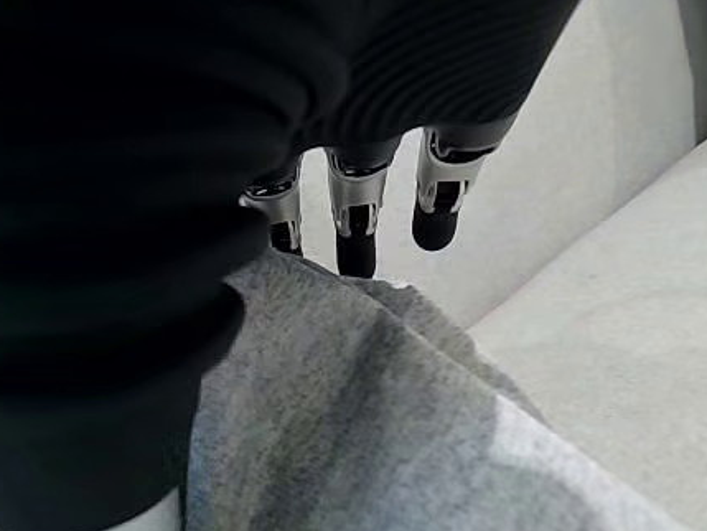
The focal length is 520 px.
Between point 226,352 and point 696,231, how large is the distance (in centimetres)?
37.4

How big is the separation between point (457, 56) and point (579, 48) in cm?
35.5

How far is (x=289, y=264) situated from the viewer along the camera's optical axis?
4.98 inches

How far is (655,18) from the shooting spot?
427 mm

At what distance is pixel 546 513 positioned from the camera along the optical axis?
0.116 m

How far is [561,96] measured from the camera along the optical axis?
39.3cm

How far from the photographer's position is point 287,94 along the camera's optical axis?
0.221 feet

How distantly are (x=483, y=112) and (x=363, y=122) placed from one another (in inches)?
1.06

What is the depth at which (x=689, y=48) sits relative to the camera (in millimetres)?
450

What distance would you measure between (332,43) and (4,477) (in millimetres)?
65

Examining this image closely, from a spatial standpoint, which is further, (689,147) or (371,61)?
(689,147)

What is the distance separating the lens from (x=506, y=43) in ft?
0.292

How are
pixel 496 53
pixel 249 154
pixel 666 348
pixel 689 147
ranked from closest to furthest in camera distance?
pixel 249 154, pixel 496 53, pixel 666 348, pixel 689 147

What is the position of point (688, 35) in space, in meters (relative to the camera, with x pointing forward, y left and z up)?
(0.447, -0.250, 0.171)

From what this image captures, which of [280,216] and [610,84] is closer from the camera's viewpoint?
[280,216]

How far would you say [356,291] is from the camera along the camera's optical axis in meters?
0.131

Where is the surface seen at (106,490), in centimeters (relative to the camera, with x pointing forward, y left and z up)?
(5.7, 3.0, -2.7)
